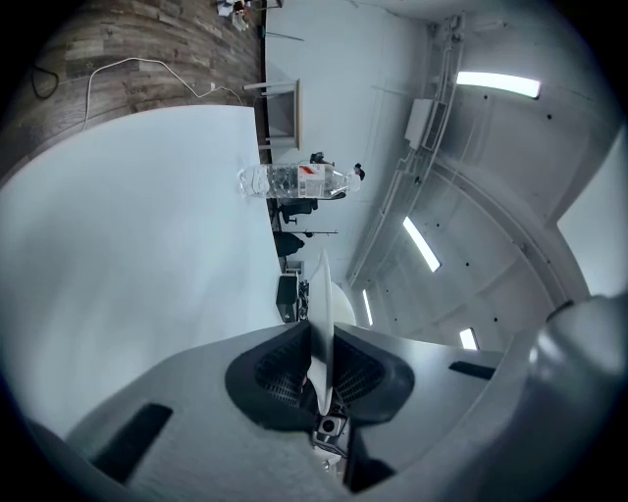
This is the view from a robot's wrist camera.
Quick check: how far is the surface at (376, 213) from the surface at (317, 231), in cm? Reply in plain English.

As the crow flies, the surface at (376, 213) to the surface at (317, 231) is 171 cm.

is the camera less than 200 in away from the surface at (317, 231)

yes

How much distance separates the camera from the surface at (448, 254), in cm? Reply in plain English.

The surface at (448, 254) has a depth from the camera of 223 cm.

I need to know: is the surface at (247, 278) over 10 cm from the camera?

yes

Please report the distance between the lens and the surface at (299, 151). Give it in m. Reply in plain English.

The surface at (299, 151) is at a depth of 2.62 m.

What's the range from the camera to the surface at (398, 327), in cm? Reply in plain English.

The surface at (398, 327) lies at roughly 378 cm from the camera.

